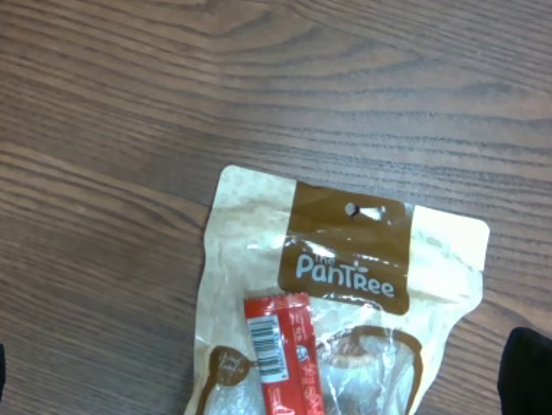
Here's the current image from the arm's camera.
the snack pouch at (343, 318) forward distance from tips along the gripper's pointing direction - 119 mm
left or right from the fingertips to the snack pouch at (343, 318) - right
